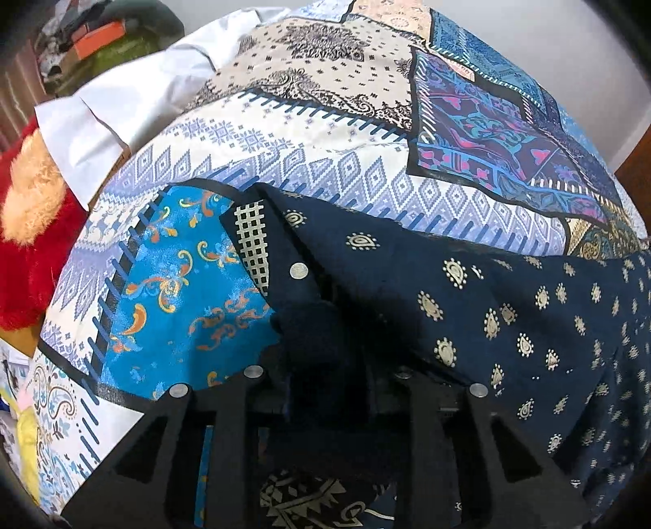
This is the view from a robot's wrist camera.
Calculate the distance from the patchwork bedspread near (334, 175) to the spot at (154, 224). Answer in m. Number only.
0.104
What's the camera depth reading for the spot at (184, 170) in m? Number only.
0.141
